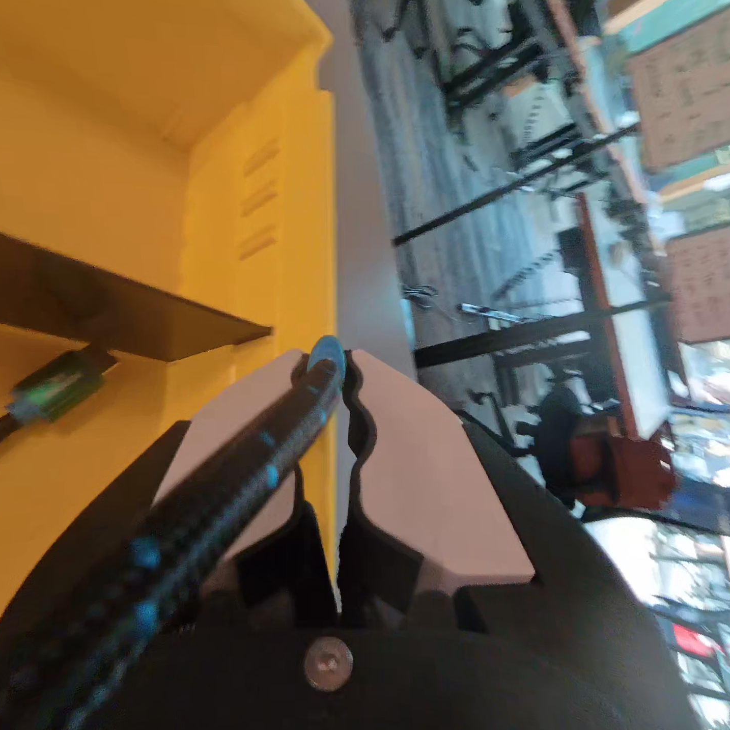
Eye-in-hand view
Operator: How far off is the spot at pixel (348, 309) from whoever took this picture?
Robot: 34.2cm
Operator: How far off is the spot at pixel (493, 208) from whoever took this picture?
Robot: 318.8cm
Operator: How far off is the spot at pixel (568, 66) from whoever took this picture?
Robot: 239.4cm
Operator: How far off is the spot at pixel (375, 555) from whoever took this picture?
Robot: 7.0cm
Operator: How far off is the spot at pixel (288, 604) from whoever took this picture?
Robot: 9.6cm
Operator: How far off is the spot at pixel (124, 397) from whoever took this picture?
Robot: 18.2cm
